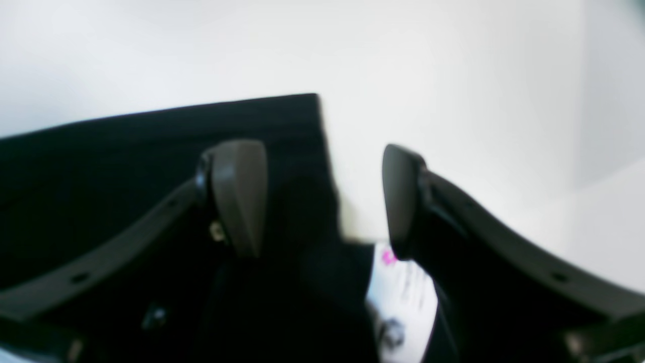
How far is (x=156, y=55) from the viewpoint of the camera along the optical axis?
0.143 m

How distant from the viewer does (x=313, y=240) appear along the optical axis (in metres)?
0.129

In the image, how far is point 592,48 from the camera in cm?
16.2

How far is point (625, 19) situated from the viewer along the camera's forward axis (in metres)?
0.165

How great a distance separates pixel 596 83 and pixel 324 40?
16.3cm

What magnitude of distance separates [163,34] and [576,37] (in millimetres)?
235

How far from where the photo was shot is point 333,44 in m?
0.151

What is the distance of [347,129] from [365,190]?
34 mm

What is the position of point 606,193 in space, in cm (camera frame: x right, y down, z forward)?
(16.4, 0.7, 15.8)

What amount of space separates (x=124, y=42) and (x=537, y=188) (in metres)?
0.237

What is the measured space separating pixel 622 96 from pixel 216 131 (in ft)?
0.763

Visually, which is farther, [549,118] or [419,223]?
[549,118]

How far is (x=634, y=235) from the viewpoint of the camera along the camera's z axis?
6.21 inches

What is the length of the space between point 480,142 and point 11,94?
0.246 meters

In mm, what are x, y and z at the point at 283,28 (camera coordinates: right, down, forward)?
(-22, -83, 149)

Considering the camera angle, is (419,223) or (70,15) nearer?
(419,223)

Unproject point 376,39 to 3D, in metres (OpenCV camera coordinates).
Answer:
(0.029, -0.079, 0.153)

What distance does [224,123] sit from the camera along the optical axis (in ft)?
0.434

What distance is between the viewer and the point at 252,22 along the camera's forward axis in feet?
0.486

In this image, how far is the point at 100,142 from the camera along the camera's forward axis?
124mm
